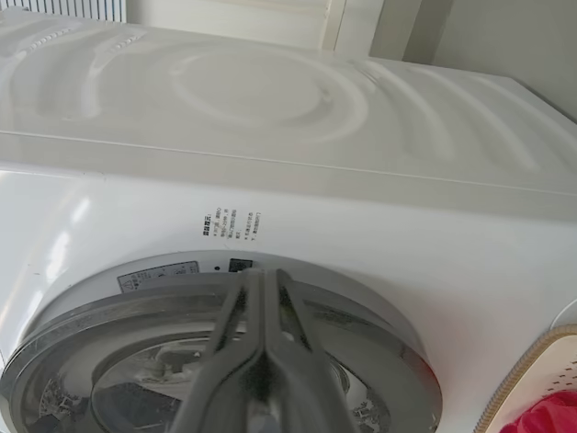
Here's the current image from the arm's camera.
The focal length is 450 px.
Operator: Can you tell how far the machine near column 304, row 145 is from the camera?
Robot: About 45.1 cm
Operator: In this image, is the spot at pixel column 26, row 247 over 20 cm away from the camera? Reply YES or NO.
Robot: YES
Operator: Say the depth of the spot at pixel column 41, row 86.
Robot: About 46.6 cm
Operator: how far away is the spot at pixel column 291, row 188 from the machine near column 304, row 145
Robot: About 8.3 cm
